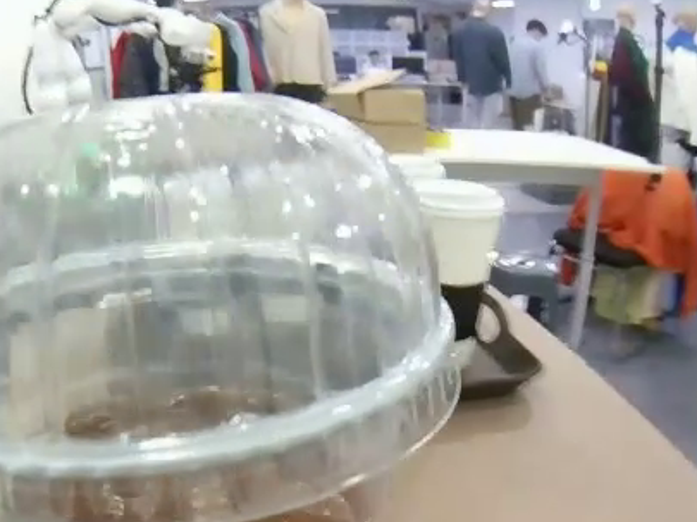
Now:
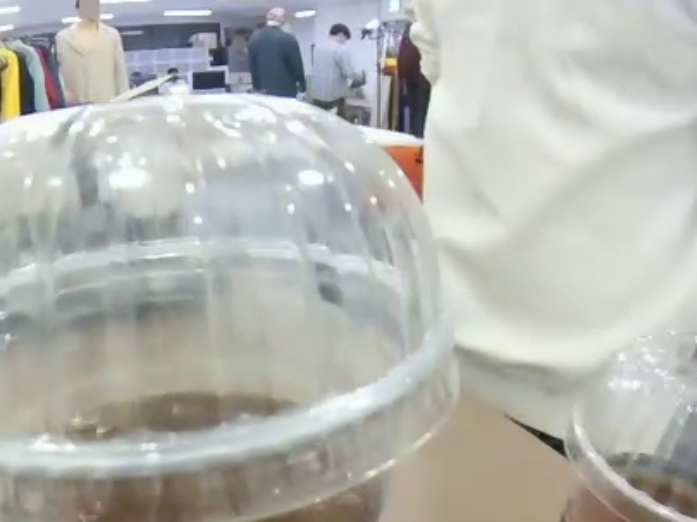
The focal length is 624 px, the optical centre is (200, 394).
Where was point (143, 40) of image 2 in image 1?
[339, 20]
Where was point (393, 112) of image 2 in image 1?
[601, 120]
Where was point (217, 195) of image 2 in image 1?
moved
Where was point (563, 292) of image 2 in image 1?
out of view
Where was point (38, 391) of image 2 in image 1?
moved
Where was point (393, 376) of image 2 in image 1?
moved
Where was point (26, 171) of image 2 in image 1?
moved
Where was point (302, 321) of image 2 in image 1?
moved
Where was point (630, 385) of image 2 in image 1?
out of view
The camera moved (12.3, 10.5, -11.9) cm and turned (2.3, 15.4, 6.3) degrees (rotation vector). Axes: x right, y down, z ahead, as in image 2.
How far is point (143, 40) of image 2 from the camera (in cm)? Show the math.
Same point in image 1: (339, 20)
Lens distortion: too large to triangulate
Estimated depth ≈ 533.6 cm
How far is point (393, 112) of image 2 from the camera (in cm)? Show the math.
Same point in image 1: (601, 120)
Lens distortion: too large to triangulate
Estimated depth ≈ 464.3 cm
